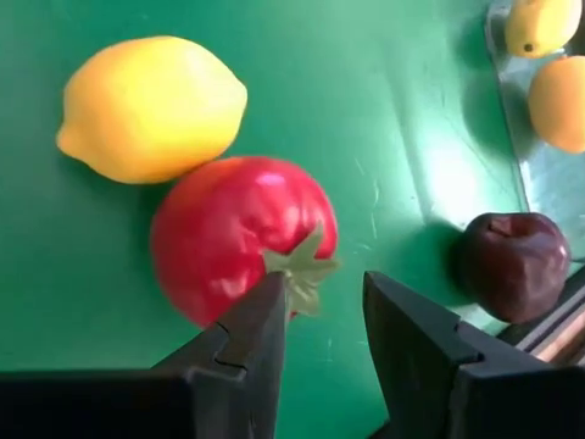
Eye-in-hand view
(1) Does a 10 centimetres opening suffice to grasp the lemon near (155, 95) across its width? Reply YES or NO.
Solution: YES.
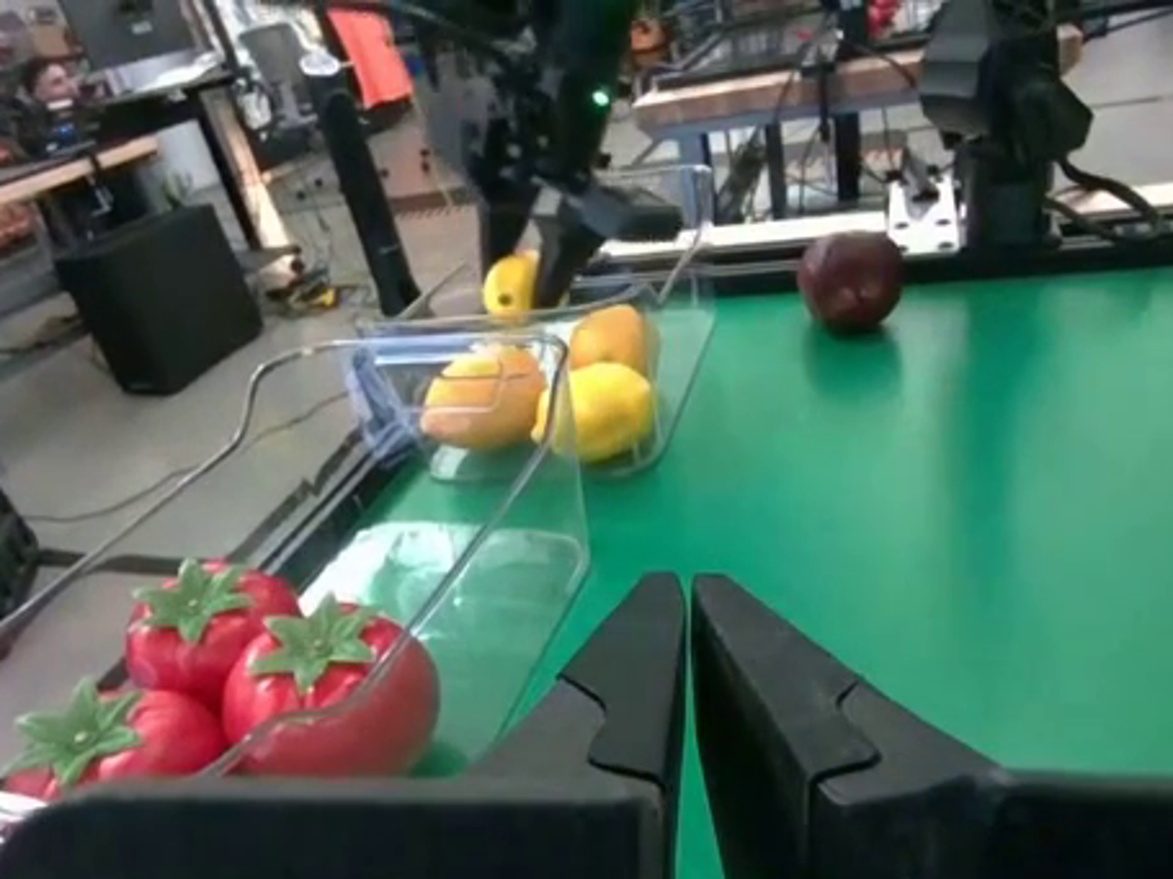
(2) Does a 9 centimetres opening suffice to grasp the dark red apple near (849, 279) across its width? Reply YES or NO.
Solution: YES.
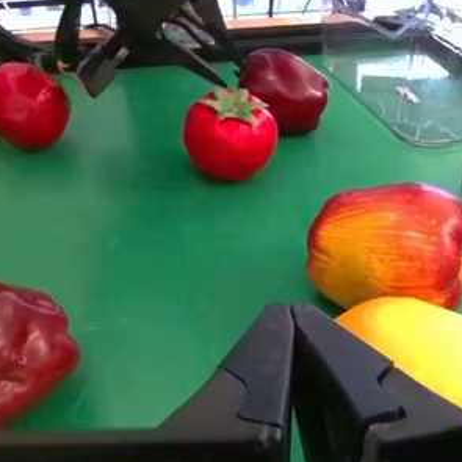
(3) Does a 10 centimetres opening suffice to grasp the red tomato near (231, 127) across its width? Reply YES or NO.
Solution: YES.
